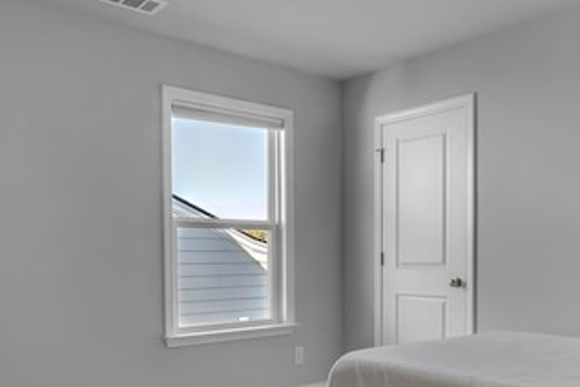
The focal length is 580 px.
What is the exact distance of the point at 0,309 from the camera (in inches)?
126

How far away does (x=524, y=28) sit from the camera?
3.72 m

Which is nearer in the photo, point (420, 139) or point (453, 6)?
point (453, 6)

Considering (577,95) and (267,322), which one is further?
(267,322)

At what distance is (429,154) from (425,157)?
0.13ft

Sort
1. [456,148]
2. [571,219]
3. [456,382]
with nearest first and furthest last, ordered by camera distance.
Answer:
[456,382] < [571,219] < [456,148]

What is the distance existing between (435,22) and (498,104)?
0.67 m

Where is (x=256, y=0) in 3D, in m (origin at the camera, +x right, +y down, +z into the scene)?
(-0.19, -1.07, 3.45)

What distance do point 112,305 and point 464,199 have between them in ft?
7.97

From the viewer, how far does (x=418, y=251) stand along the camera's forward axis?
4.22 m

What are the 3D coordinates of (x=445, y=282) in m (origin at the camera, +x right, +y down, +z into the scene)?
(1.11, 0.63, 4.01)

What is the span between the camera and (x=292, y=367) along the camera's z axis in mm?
4395

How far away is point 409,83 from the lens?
4414mm

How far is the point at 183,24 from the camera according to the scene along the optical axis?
149 inches

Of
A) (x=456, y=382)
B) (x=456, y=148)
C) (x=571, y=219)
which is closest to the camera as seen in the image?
(x=456, y=382)

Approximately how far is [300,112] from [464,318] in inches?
79.6

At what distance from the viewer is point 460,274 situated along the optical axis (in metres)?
3.93

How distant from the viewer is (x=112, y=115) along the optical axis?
3.71 metres

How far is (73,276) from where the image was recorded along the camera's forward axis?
11.4ft

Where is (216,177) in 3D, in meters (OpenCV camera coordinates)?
(-0.52, -0.09, 4.19)

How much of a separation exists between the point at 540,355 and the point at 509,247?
1226 millimetres

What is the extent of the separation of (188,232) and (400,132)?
1.75 m
